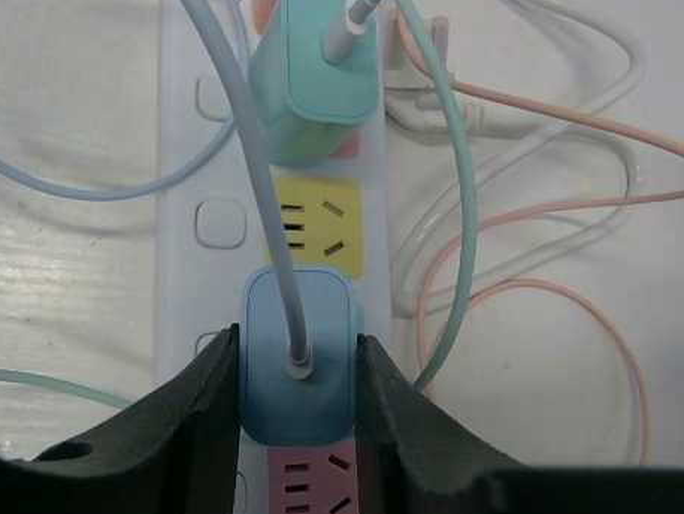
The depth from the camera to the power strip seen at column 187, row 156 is 0.19 m.
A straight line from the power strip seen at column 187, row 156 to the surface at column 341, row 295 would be 0.08 m long.
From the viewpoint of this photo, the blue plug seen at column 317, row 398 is 0.14 m away.
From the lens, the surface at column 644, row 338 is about 0.27 m away.
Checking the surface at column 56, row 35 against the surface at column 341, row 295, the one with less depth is the surface at column 341, row 295.
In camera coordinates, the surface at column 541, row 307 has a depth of 0.26 m.
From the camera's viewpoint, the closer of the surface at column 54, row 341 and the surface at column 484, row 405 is the surface at column 54, row 341.
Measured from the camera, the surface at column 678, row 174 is 0.30 m away.
